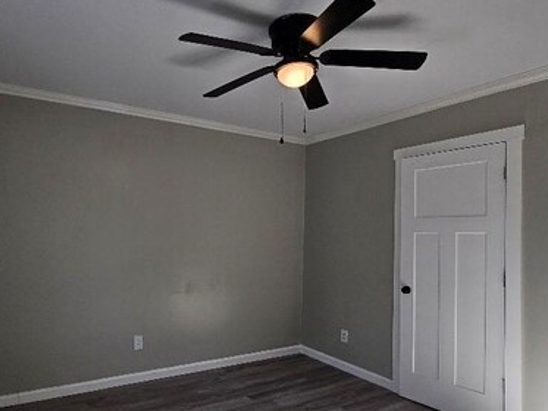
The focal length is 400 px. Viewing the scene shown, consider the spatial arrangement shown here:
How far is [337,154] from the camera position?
4.44 m

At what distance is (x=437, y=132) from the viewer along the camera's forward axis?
11.7ft

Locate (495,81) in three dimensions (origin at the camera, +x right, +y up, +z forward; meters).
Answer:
(1.55, 0.86, 3.16)

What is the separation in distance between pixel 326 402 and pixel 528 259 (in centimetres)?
184

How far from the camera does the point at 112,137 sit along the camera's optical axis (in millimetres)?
3457

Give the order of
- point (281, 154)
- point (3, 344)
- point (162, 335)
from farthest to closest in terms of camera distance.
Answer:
1. point (281, 154)
2. point (162, 335)
3. point (3, 344)

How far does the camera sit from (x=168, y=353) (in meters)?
3.62

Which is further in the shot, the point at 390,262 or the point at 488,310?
the point at 390,262

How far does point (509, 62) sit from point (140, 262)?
3.15m

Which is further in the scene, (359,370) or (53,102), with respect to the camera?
(359,370)

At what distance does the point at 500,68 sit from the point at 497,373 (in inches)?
83.8

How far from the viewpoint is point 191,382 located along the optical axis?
3.52m

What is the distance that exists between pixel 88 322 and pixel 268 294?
6.30 ft

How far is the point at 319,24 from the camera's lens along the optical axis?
1789mm

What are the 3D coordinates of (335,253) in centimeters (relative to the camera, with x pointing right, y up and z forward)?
(63, -53, 434)

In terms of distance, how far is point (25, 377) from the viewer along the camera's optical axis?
9.48 ft

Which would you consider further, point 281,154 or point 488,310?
point 281,154

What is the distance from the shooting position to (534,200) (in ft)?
9.76

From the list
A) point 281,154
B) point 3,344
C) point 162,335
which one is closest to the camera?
point 3,344

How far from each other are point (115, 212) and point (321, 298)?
2.38m

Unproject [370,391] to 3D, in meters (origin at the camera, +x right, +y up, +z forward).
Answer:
(0.85, -1.68, 3.60)

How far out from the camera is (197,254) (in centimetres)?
390

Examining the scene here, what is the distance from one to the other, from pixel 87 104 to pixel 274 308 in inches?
110
